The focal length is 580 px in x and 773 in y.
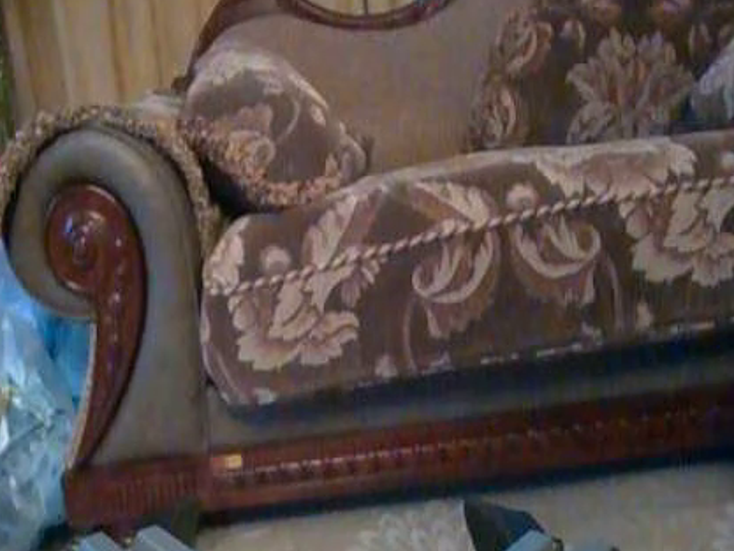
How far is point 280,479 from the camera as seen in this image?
0.991 m

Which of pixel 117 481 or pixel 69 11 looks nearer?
pixel 117 481

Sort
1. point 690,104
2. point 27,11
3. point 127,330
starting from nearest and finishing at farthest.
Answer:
point 127,330 < point 690,104 < point 27,11

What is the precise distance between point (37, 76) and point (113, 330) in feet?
5.541

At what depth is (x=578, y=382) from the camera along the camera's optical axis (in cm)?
102.6

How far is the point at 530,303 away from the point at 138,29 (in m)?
1.884

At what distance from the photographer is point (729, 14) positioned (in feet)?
5.087

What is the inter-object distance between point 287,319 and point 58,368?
0.526 meters

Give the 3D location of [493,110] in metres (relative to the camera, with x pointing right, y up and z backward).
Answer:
(0.317, 0.314, -1.527)

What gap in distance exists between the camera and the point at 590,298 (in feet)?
2.968

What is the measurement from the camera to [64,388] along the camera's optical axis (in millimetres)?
1036

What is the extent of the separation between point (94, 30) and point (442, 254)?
6.165ft

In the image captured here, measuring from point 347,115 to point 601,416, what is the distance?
0.942 meters

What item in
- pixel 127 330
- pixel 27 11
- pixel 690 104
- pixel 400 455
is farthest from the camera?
pixel 27 11

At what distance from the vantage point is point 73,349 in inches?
43.12

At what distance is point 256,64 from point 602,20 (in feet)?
2.984

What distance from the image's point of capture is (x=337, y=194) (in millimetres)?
963

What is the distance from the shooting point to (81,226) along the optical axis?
873mm

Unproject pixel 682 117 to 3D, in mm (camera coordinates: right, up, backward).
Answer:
(758, 285, -1498)

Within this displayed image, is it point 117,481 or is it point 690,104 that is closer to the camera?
point 117,481

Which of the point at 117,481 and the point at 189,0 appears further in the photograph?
the point at 189,0

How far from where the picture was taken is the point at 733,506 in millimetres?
1062

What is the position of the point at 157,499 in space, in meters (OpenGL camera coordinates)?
(-0.372, -0.297, -0.967)
